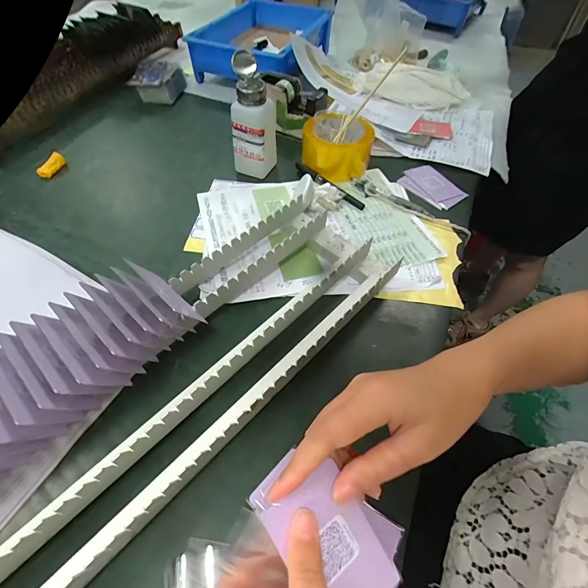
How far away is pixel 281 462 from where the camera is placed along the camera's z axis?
28.4cm

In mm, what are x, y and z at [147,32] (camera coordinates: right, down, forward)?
(-308, -549, 698)

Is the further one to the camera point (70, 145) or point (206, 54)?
point (206, 54)

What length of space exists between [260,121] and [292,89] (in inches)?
5.36

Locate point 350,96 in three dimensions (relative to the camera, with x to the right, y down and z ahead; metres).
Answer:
(0.110, -0.384, 0.647)

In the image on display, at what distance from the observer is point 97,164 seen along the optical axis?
0.533m

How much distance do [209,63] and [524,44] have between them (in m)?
1.518

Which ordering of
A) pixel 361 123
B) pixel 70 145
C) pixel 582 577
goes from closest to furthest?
pixel 582 577, pixel 361 123, pixel 70 145

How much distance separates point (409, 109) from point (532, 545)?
2.190 feet

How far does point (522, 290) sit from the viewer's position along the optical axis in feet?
3.516

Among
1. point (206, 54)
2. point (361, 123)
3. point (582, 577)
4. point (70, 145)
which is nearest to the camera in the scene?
point (582, 577)

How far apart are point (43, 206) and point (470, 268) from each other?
50.80 inches

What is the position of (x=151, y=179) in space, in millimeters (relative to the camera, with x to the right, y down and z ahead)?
(-218, -175, 509)

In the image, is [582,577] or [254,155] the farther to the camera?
[254,155]

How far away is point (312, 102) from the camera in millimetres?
524

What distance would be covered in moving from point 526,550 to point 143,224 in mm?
546

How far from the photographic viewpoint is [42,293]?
0.358 metres

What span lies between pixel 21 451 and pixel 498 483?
0.439 metres

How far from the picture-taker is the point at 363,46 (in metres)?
0.709

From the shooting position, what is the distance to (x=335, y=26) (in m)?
0.812

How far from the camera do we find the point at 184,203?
0.483 m

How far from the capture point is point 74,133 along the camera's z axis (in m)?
0.586

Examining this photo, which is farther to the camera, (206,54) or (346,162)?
(206,54)
